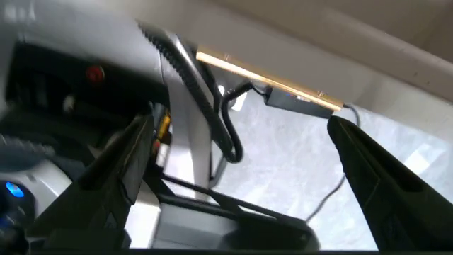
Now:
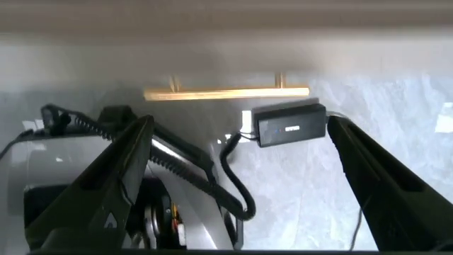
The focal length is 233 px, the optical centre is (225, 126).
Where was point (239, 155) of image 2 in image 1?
[241, 105]
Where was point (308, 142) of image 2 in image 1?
[310, 119]
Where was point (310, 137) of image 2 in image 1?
[315, 115]
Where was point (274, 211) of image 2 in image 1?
[249, 171]
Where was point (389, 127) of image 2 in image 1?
[387, 135]
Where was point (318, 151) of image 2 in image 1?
[314, 131]
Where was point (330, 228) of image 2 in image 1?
[291, 205]
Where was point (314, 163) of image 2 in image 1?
[306, 141]
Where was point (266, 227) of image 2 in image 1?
[236, 183]
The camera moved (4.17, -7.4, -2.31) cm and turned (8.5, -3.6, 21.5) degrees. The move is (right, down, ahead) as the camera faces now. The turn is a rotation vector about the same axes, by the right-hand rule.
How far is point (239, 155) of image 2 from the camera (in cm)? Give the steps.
Match in image 1: (241, 105)
Lens distortion: small
Corrected for the turn = (241, 105) rotated by (-8.5, 3.6, -21.5) degrees = (253, 132)
Disparity in y = 132 - 155 = -23 px
Pixels from centre = 132 - 126 = 6 px
Depth = (focal length * move down - pixels from centre * move ahead) / disparity = (233 * (-7.4) - 6 * (-2.31)) / (-23) = (-1724.2 - (-13.86)) / (-23) = -1710.34 / (-23) = 74.4 cm
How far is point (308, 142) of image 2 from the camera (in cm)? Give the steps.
Match in image 1: (310, 119)
Lens distortion: small
Corrected for the turn = (310, 119) rotated by (-8.5, 3.6, -21.5) degrees = (324, 119)
Disparity in y = 119 - 142 = -23 px
Pixels from centre = 119 - 126 = -7 px
Depth = (focal length * move down - pixels from centre * move ahead) / disparity = (233 * (-7.4) - (-7) * (-2.31)) / (-23) = (-1724.2 - 16.17) / (-23) = -1740.37 / (-23) = 75.7 cm
